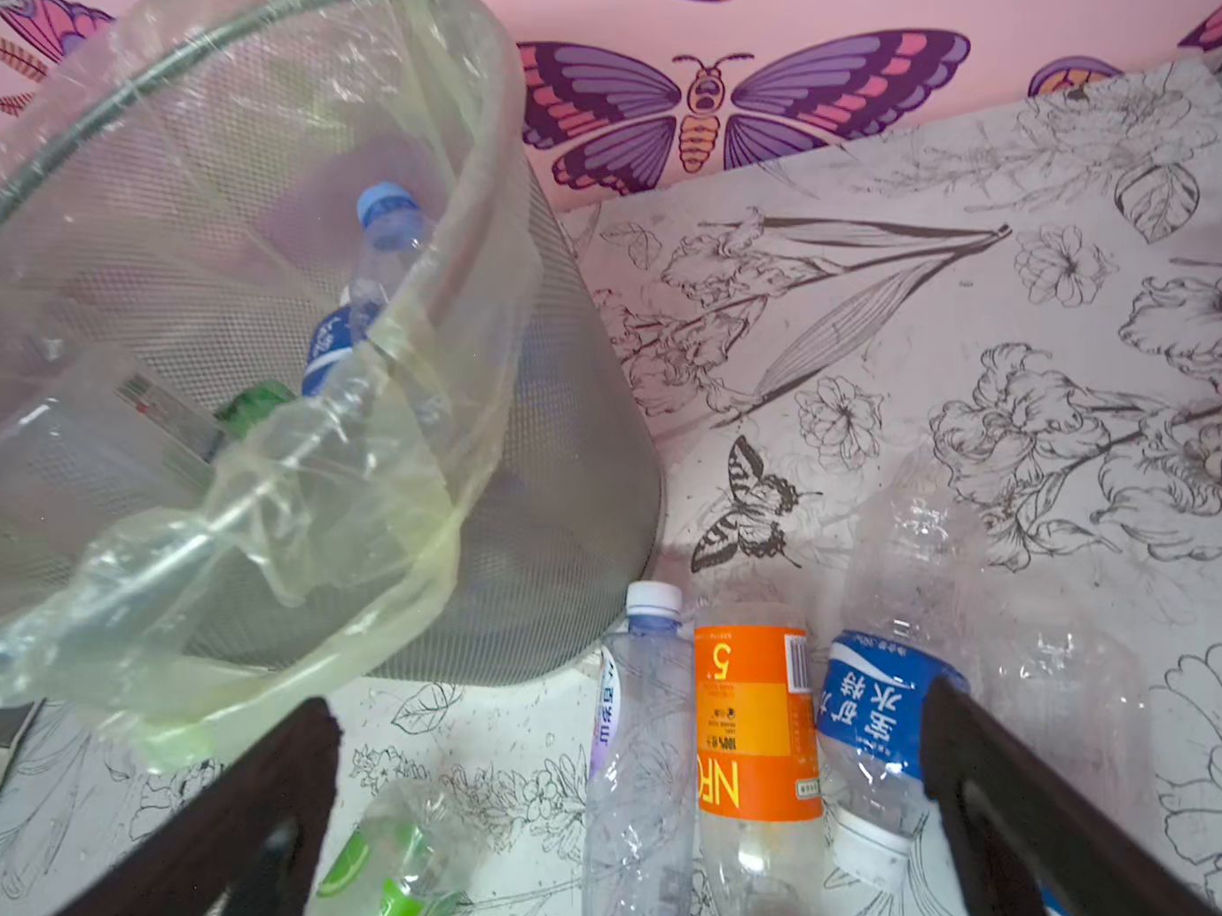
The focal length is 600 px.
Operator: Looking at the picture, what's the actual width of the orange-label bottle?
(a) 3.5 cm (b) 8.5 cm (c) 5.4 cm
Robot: c
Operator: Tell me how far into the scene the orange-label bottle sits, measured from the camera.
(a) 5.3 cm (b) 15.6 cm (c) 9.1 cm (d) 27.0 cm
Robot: d
